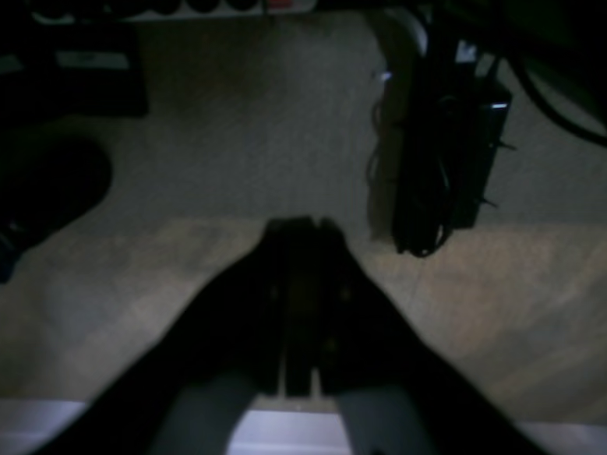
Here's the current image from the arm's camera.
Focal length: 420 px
### what depth is the dark shoe at pixel (47,199) at
(in centimeters)
74.3

### What would the dark shoe at pixel (47,199) measure tip to tip, in centimeters?
22.9

